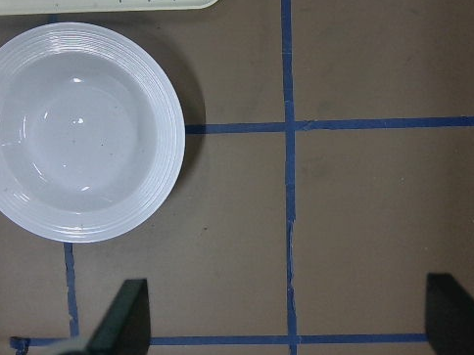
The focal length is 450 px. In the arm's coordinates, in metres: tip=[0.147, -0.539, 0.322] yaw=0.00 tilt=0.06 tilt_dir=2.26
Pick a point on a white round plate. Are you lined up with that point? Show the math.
White round plate: pixel (75, 132)
Going straight down, the gripper lands at: (275, 162)
Error right in the image ≈ -0.211 m
Error up in the image ≈ 0.036 m
Image right, in the arm's axes = (cos(yaw), sin(yaw)) = (cos(0.00), sin(0.00)) = (1.000, 0.000)
Image up, in the arm's axes = (-sin(yaw), cos(yaw)) = (0.000, 1.000)
Move = error right × image right + error up × image up = -0.211 × (1.000, 0.000) + 0.036 × (0.000, 1.000) = (-0.211, 0.036) m
Target = tip + move = (0.147, -0.539) + (-0.211, 0.036) = (-0.064, -0.503) m
Length of the move = √((-0.211)² + 0.036²) = 0.214 m
Lined up (within 0.02 m)? 0.214 ≥ 0.02, so no
